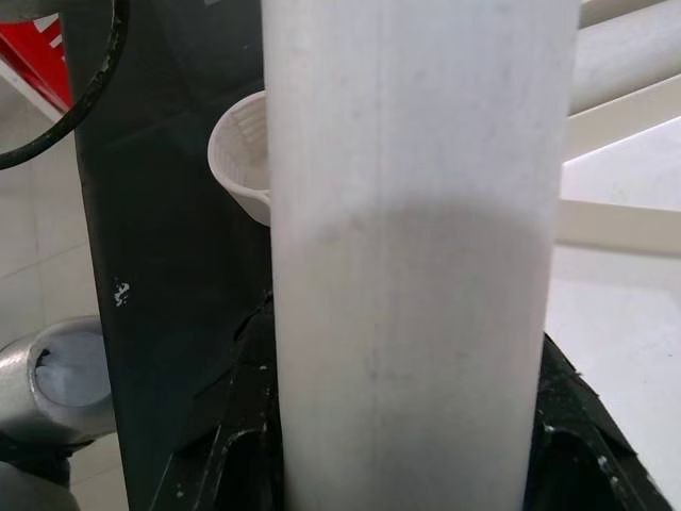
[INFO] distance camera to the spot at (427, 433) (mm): 53
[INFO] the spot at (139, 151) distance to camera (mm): 333
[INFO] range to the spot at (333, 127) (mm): 50
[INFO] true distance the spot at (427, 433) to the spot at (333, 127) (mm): 39
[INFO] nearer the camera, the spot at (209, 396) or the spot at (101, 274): spot at (209, 396)
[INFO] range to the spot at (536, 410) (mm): 63
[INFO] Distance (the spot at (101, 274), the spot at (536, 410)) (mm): 304
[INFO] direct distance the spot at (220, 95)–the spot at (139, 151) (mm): 77
